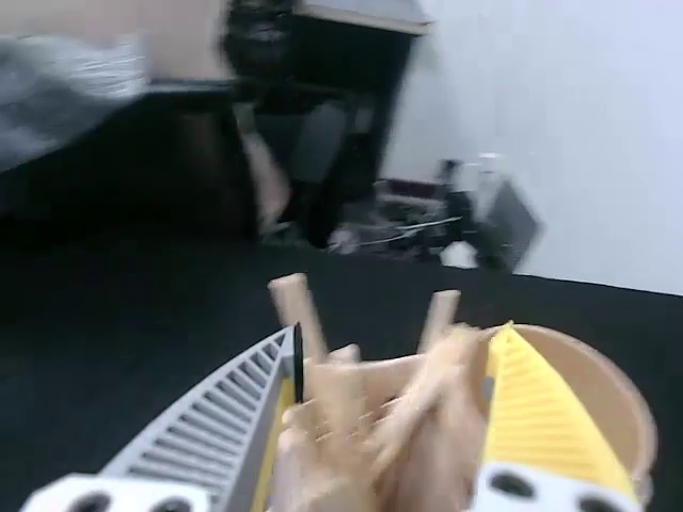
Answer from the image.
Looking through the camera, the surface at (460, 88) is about 1.57m away.
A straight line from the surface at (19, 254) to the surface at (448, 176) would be 1.51m long.
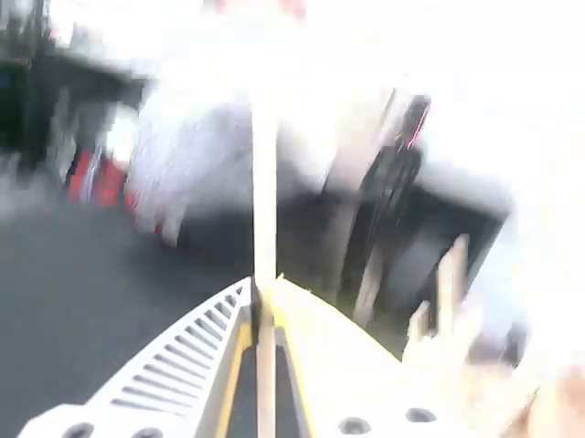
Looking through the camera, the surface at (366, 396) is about 0.08m away.
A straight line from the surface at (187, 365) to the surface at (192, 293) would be 0.37m long.
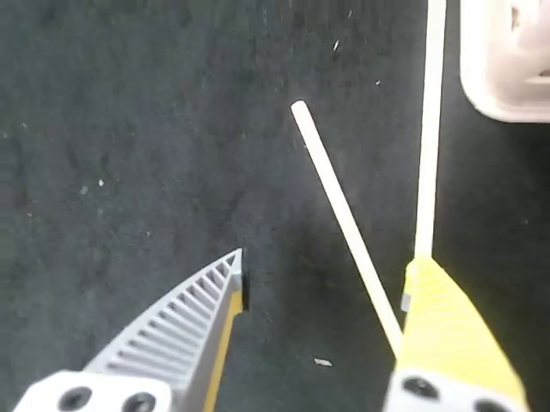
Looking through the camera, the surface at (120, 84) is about 0.15m away.
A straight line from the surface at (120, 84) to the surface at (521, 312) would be 0.17m long.
